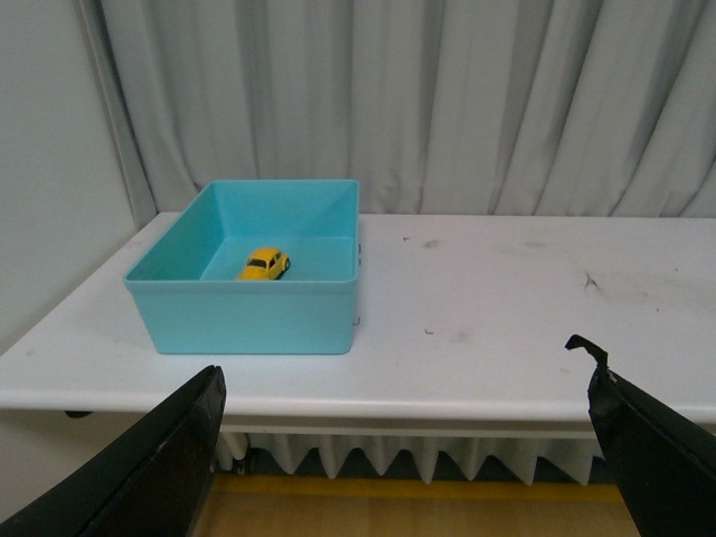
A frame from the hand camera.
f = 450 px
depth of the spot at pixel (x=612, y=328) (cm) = 53.6
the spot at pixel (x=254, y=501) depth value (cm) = 96.1
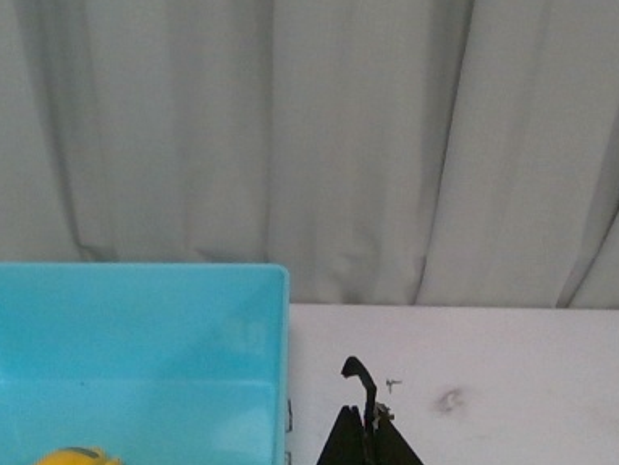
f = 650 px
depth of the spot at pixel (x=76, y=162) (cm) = 51.3
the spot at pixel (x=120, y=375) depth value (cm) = 48.4
